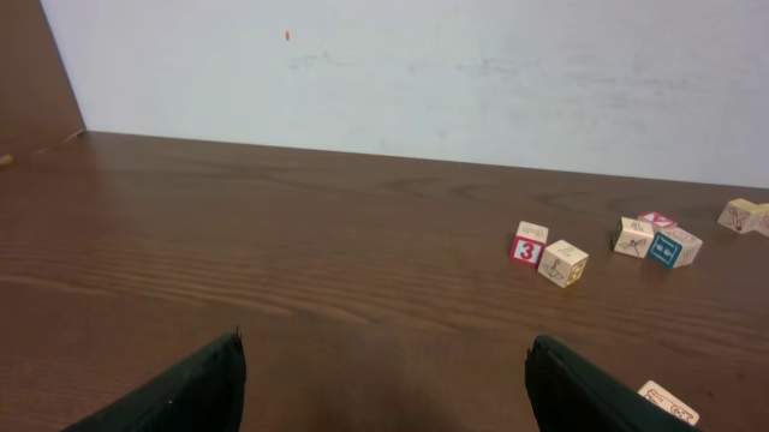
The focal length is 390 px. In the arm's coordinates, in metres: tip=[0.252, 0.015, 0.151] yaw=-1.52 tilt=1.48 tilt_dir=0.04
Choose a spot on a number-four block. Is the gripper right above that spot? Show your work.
Number-four block: pixel (530, 241)
Going straight down, the gripper lands: below the picture
Gap right in the picture ~ 0.151 m
Gap up in the picture ~ 0.253 m
Picture right, in the arm's axes = (cos(yaw), sin(yaw)) = (cos(-1.52), sin(-1.52)) = (0.051, -0.999)
Picture up, in the arm's axes = (-sin(yaw), cos(yaw)) = (0.999, 0.051)
Move = gap right * picture right + gap up * picture up = 0.151 * (0.051, -0.999) + 0.253 * (0.999, 0.051) = (0.260, -0.138) m
New position = tip + move = (0.252, 0.015) + (0.260, -0.138) = (0.512, -0.123) m
Length of the move = sqrt(0.260**2 + (-0.138)**2) = 0.294 m
Lined up (within 0.02 m)? 0.294 >= 0.02, so no
